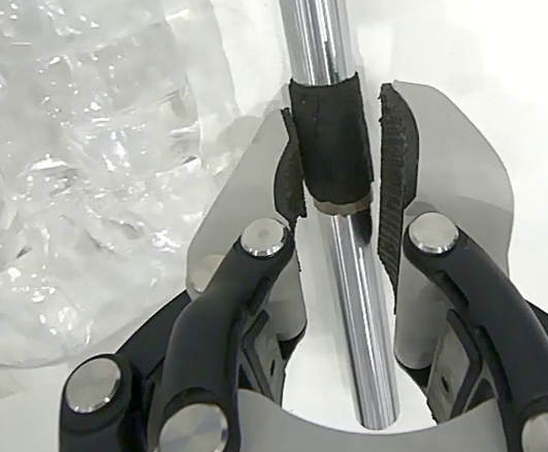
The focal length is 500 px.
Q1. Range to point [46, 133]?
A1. 11cm

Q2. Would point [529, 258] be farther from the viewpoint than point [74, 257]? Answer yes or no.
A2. yes

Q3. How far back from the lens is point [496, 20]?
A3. 12cm

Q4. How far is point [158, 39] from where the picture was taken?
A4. 11cm

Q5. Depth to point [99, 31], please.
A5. 10cm

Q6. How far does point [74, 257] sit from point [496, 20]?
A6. 12cm

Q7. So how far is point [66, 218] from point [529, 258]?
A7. 13cm

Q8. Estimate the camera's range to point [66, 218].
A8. 12cm

